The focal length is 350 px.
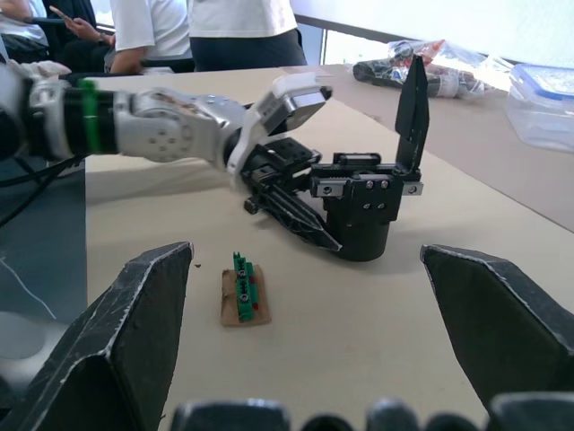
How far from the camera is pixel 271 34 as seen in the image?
0.966 m

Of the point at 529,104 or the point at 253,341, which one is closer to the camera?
the point at 253,341

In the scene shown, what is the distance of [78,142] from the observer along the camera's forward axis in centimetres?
29.8

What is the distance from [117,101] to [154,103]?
1.24 inches

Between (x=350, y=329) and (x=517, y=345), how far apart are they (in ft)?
0.518

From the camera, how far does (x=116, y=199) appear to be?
328 mm

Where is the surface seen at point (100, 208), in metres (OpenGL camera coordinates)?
(-0.168, 0.005, -0.315)

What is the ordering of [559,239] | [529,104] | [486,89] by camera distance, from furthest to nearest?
[486,89] → [529,104] → [559,239]

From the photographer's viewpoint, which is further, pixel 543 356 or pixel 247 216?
pixel 247 216

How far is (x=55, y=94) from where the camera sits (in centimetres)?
28.5

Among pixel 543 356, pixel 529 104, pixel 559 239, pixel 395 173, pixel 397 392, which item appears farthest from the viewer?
pixel 529 104

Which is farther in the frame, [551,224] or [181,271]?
[551,224]

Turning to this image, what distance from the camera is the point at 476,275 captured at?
0.078 meters

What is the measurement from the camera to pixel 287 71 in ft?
2.657

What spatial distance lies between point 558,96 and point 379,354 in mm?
448

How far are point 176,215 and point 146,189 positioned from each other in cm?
5.8

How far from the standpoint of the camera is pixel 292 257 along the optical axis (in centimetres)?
27.0

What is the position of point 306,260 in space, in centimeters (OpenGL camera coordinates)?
(1.4, -3.5, -26.7)

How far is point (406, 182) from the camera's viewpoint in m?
0.240

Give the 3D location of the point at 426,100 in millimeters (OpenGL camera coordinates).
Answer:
(85, 70, -214)

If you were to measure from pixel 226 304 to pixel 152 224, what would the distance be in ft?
0.377

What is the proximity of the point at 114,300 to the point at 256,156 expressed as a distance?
0.238m

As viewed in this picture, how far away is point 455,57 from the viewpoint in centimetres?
65.3
